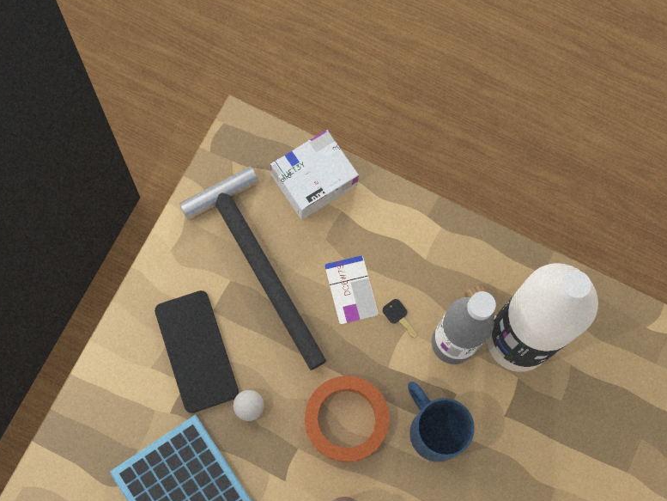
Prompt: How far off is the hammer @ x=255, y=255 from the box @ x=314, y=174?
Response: The estimated distance from the hammer @ x=255, y=255 to the box @ x=314, y=174 is 0.14 m.

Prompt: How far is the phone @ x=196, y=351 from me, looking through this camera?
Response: Seen from the camera, the phone @ x=196, y=351 lies at a depth of 1.44 m.

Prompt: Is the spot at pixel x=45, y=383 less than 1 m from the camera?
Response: No

